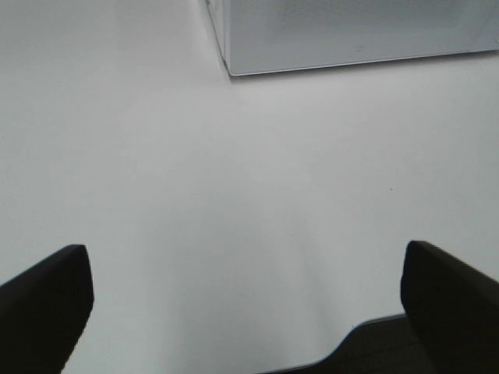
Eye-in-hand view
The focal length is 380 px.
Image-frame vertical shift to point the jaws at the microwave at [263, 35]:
up
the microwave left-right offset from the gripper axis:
2.5 centimetres to the right
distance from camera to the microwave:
46.9 centimetres
